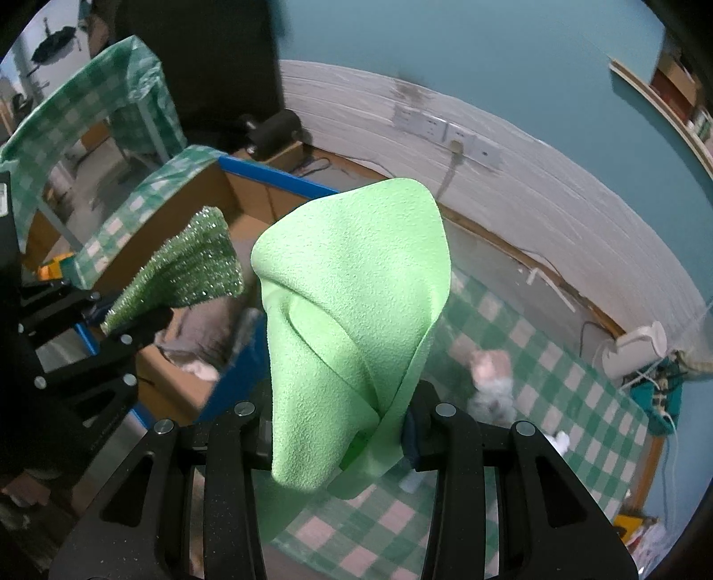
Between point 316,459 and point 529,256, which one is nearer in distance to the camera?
point 316,459

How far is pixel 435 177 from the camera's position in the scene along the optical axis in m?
0.82

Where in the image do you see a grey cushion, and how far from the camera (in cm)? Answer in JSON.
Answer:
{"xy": [200, 339], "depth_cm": 25.0}

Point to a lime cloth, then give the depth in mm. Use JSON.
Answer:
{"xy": [352, 308], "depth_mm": 78}

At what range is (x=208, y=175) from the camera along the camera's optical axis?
1.132 feet

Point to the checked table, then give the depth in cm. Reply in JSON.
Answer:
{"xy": [557, 392], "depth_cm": 27.6}

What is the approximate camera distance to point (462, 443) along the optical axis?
60 millimetres

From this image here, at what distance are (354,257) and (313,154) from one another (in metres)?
1.13

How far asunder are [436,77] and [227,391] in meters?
0.81

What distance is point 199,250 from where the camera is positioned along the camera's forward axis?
16.0 cm

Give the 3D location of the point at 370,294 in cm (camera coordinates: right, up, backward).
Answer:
(0.7, -0.2, -8.0)

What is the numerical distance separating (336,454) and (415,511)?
0.27m

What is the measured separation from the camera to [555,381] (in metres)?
0.28

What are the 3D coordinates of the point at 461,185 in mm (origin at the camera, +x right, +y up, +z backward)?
(370, 328, -774)

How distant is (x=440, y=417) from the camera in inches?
2.89

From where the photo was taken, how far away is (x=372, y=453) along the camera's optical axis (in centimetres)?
8.3

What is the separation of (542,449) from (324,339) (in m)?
0.07

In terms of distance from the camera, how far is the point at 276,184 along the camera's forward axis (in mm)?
328

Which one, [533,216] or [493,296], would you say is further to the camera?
[533,216]

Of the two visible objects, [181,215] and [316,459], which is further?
[181,215]
